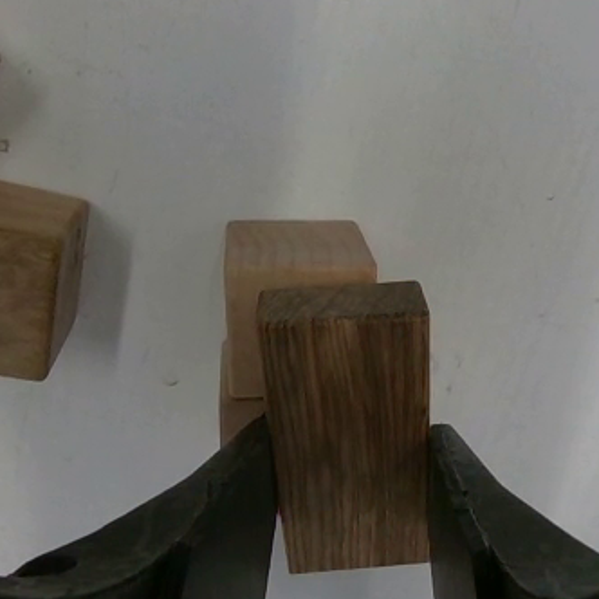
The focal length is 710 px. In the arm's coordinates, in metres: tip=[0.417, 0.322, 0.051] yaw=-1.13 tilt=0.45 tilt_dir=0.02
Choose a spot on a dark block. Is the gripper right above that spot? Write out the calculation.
Dark block: pixel (347, 415)
Spot straight below the gripper: (353, 436)
Offset right in the picture ≈ -0.002 m
Offset up in the picture ≈ 0.012 m
Picture right, in the arm's axes = (cos(yaw), sin(yaw)) = (cos(-1.13), sin(-1.13)) = (0.427, -0.904)
Picture up, in the arm's axes = (-sin(yaw), cos(yaw)) = (0.904, 0.427)
Move = offset right × picture right + offset up × picture up = -0.002 × (0.427, -0.904) + 0.012 × (0.904, 0.427) = (0.010, 0.007) m
Goal = tip + move = (0.417, 0.322) + (0.010, 0.007) = (0.427, 0.329) m
Distance to move = √(0.010² + 0.007²) = 0.012 m
Lined up (within 0.02 m)? 0.012 < 0.02, so yes
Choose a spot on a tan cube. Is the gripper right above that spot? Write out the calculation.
Tan cube: pixel (298, 257)
Spot straight below the gripper: (353, 436)
Offset right in the picture ≈ -0.008 m
Offset up in the picture ≈ 0.037 m
Picture right, in the arm's axes = (cos(yaw), sin(yaw)) = (cos(-1.13), sin(-1.13)) = (0.427, -0.904)
Picture up, in the arm's axes = (-sin(yaw), cos(yaw)) = (0.904, 0.427)
Move = offset right × picture right + offset up × picture up = -0.008 × (0.427, -0.904) + 0.037 × (0.904, 0.427) = (0.030, 0.023) m
Goal = tip + move = (0.417, 0.322) + (0.030, 0.023) = (0.447, 0.345) m
Distance to move = √(0.030² + 0.023²) = 0.038 m
Lined up (within 0.02 m)? 0.038 ≥ 0.02, so no
